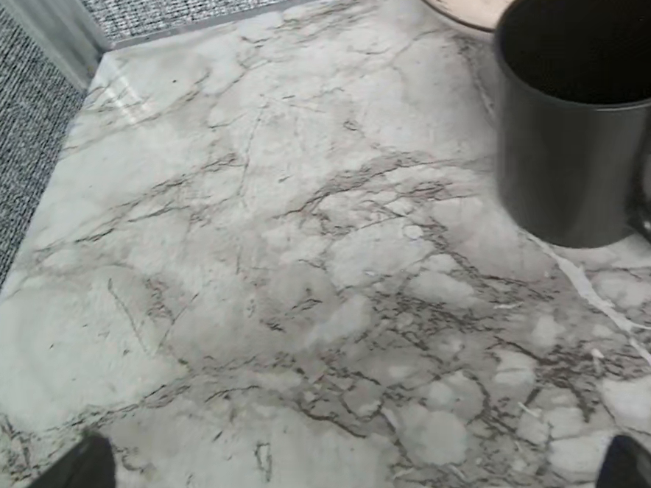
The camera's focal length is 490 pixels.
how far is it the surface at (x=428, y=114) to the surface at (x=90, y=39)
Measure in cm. ~36.2 cm
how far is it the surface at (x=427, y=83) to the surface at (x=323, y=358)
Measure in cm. ~18.4 cm
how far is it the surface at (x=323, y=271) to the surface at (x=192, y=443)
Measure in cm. ~10.3 cm
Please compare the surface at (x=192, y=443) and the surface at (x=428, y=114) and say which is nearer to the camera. the surface at (x=192, y=443)
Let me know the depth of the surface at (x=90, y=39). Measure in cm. ~48.0 cm
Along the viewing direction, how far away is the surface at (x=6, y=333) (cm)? ~32.9 cm
